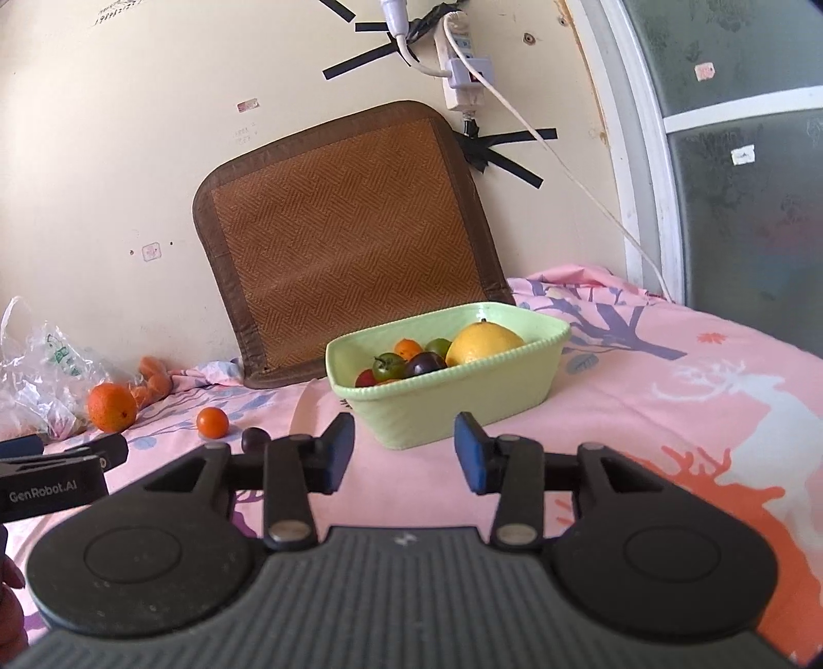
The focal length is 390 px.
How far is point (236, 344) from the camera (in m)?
0.541
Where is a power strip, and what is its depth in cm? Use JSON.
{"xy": [461, 67], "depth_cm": 41.3}
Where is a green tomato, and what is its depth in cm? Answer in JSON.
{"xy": [389, 367], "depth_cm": 28.6}
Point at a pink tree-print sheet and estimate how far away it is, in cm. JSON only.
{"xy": [669, 422], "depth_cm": 19.5}
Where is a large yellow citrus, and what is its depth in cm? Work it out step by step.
Location: (484, 342)
Edge pixels: (447, 350), (510, 330)
Apparent span = √((510 − 447)² + (350 − 330)²) = 66 px
Actual span ≈ 4.8 cm
Distance from the camera = focal length × actual span / apparent span = 390 × 4.8 / 66 = 28.4 cm
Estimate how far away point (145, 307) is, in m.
0.508
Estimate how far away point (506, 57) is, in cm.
48.0
